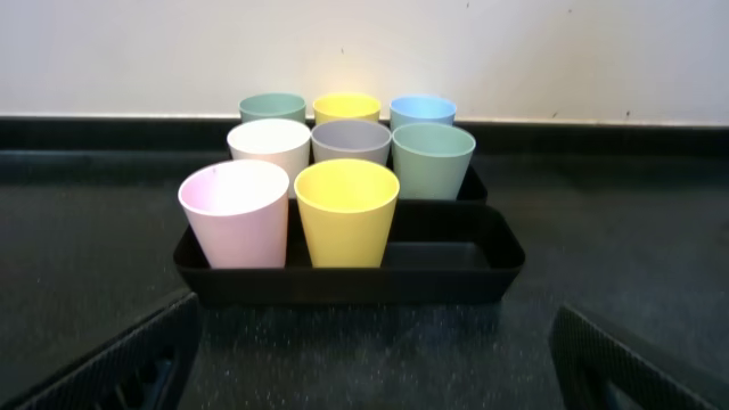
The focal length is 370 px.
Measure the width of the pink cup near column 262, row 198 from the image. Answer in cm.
It's about 6.6 cm across.
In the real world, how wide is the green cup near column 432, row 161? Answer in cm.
Probably around 6.4 cm.
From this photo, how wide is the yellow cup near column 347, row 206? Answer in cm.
6.2 cm wide.
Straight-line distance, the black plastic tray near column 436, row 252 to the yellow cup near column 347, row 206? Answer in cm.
It's about 9.5 cm.
